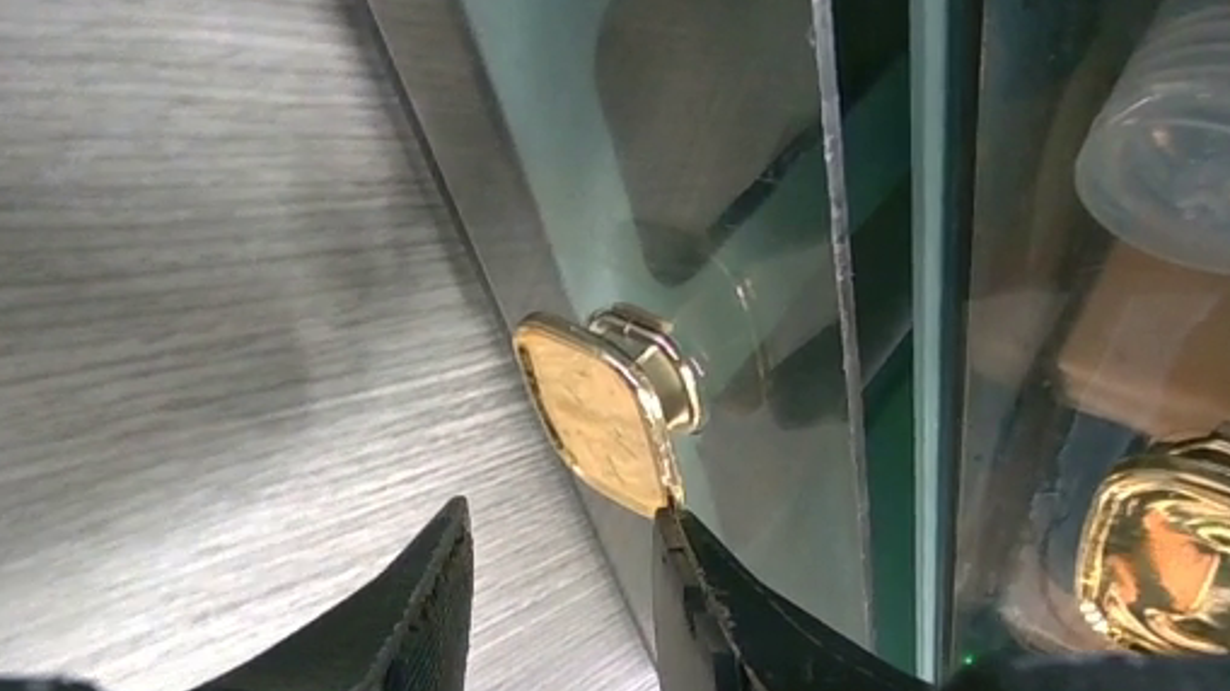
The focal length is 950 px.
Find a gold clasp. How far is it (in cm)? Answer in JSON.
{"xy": [602, 407], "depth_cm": 14.0}
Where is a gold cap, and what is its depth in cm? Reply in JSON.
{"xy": [1219, 554], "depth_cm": 10.2}
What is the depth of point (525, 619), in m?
0.229
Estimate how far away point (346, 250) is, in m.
0.152
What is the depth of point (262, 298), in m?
0.144
